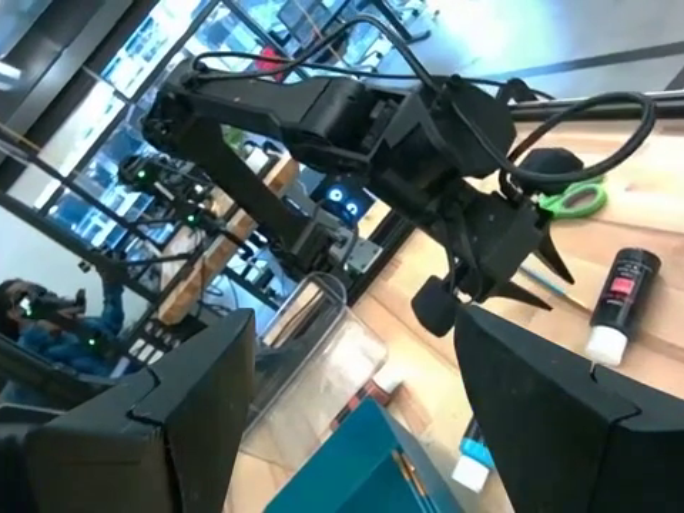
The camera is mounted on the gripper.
**Does the black paint bottle near 623,301 fall inside the right half of the frame?**
Yes

**Is the black paint bottle near 623,301 in the direction the gripper goes when it moves right in the camera image?**
Yes

